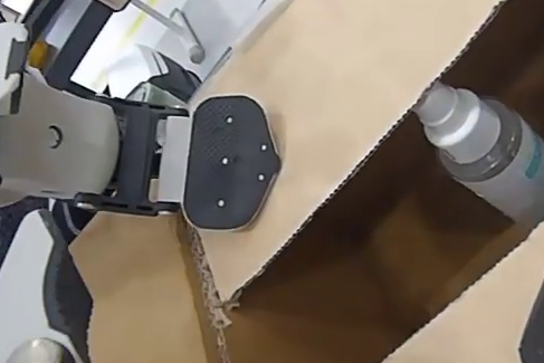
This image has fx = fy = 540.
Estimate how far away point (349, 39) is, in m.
0.225
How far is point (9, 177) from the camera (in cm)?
19.7
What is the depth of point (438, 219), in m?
0.337
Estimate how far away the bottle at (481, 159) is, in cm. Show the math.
Real span ≈ 3.8 cm
Opposite edges: (458, 183), (523, 118)
Apparent span = √((523 − 458)² + (183 − 118)²) = 92 px
Distance = focal length × real span / apparent span = 540 × 3.8 / 92 = 22.3 cm
